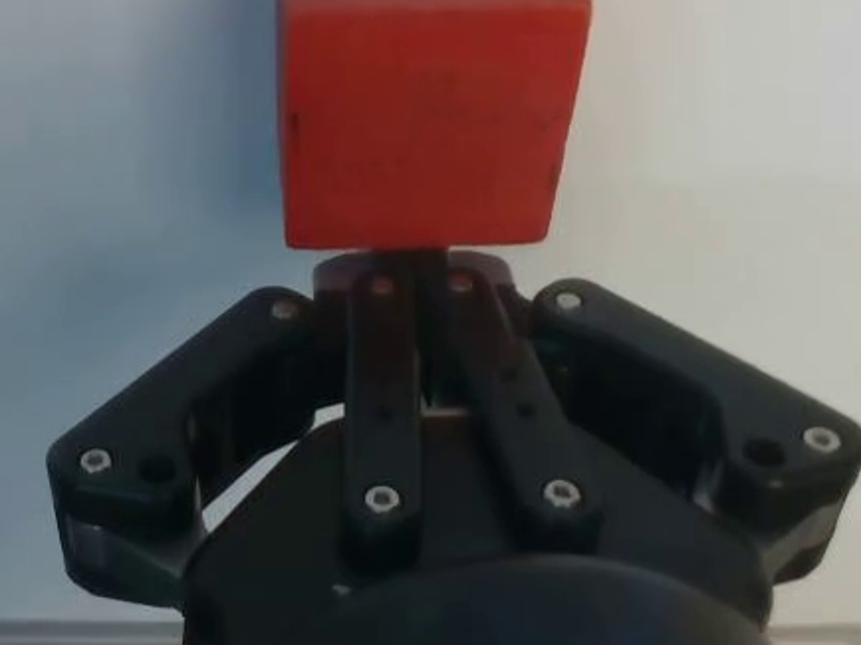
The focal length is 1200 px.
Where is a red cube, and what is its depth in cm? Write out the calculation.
Pixel: (429, 74)
Endpoints: (280, 76), (580, 76)
Apparent size = 580 − 280 = 300 px
Actual size ≈ 4.4 cm
Depth = focal length × actual size / apparent size = 1200 × 4.4 / 300 = 17.6 cm
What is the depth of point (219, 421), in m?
0.178
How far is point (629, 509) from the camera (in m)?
0.143
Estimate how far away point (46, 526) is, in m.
0.370
